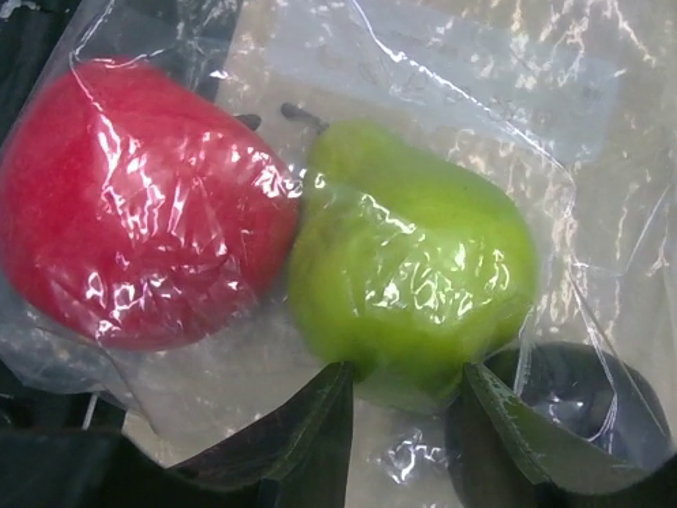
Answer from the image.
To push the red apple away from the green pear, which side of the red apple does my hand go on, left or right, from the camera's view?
right
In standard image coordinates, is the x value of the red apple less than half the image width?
yes
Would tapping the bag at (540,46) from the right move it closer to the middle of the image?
yes
